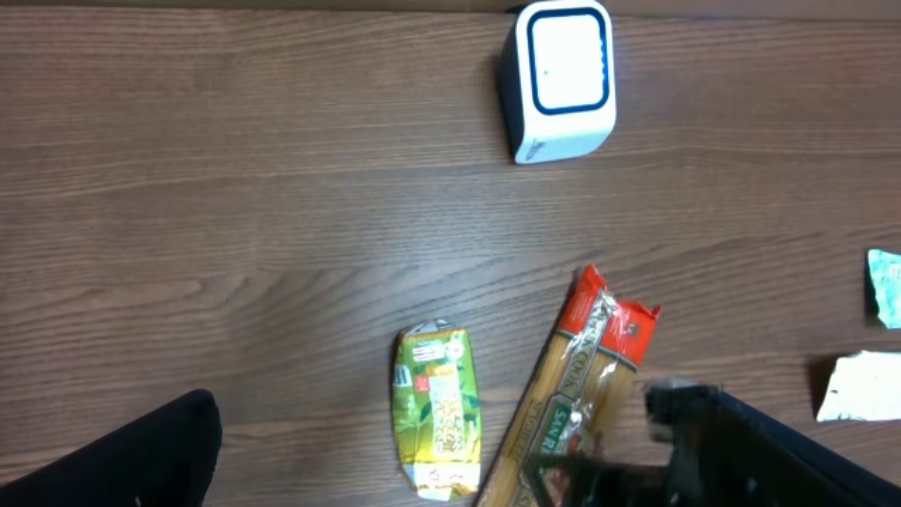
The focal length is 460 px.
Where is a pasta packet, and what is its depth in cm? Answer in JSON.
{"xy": [580, 385], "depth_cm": 40.4}
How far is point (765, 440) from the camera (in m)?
0.070
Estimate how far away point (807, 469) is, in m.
0.063
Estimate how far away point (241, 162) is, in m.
0.408
